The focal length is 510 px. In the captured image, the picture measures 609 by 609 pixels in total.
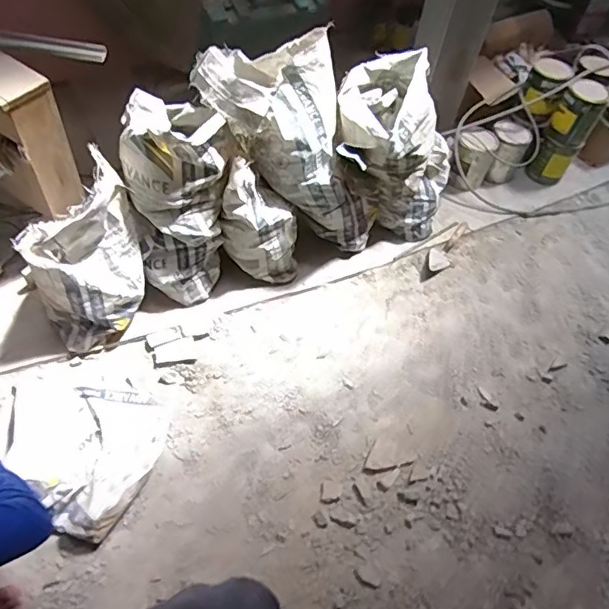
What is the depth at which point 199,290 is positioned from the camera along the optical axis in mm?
1778

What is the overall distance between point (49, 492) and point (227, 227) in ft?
2.997

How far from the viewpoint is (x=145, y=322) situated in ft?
5.699

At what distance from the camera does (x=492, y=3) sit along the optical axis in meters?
1.858

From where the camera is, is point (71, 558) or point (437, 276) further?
point (437, 276)

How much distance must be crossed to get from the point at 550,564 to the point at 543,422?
43.6 cm

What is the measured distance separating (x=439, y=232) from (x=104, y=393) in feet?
4.672

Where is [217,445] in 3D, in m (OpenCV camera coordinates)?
(-0.267, 0.432, 1.544)

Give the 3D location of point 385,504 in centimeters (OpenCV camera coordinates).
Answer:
(23.6, 58.2, 147.1)

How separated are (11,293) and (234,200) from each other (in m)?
0.896

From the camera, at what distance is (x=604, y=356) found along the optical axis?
1.844 meters

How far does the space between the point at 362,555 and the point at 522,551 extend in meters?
0.459

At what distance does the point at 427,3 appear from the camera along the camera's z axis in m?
1.797

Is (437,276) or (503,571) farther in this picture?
(437,276)

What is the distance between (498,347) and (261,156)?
3.494ft

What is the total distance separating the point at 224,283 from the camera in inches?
72.85

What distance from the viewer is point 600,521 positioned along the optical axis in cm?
148.1

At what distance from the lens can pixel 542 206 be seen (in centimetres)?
229.0

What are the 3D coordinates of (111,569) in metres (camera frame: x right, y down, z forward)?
(-0.512, 0.704, 1.343)

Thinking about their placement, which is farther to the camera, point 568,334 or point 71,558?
point 568,334

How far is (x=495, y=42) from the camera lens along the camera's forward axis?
2.451 meters

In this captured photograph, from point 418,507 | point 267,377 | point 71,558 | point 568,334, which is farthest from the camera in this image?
point 568,334

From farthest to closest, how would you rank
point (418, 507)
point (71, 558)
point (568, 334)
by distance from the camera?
point (568, 334)
point (418, 507)
point (71, 558)
